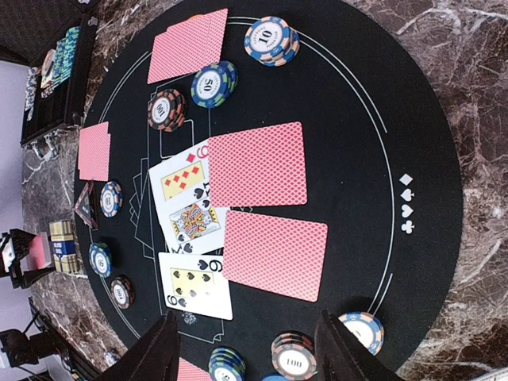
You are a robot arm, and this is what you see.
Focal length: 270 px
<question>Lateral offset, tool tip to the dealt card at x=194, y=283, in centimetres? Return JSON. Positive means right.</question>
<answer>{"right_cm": -5.2}</answer>
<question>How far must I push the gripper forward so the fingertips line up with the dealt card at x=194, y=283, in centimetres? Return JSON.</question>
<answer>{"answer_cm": 12.8}</answer>
